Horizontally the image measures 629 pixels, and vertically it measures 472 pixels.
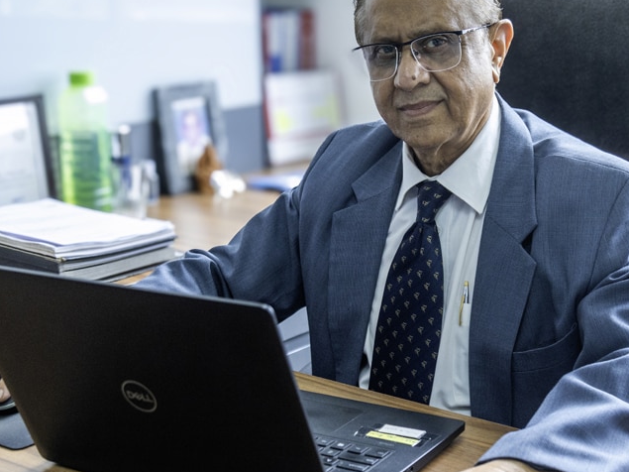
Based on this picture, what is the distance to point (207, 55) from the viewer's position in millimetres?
2642

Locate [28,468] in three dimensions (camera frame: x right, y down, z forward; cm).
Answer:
(-32, 26, 119)

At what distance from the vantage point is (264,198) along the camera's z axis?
8.21 ft

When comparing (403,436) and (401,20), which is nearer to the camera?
(403,436)

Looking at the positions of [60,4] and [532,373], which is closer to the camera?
[532,373]

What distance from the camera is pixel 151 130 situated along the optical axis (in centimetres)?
255

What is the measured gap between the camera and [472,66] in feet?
4.88

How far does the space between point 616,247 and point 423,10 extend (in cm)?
41

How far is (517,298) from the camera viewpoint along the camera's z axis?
1398 millimetres

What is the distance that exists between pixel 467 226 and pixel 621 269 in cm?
25

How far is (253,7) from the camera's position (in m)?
2.72

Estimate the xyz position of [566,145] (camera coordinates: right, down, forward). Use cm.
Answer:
(34, -12, 149)

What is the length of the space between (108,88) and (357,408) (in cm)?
136

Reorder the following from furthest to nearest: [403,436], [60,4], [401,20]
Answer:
[60,4] → [401,20] → [403,436]

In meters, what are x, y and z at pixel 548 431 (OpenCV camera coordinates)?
(0.23, 0.20, 1.08)

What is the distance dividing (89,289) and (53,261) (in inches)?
31.5

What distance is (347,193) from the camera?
64.4 inches

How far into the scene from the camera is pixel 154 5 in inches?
98.2

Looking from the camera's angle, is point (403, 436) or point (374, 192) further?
point (374, 192)

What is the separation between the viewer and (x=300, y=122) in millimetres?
2909

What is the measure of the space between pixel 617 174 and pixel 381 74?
1.16 ft

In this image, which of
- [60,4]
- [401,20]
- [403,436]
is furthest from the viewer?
[60,4]

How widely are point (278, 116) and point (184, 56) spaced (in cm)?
36
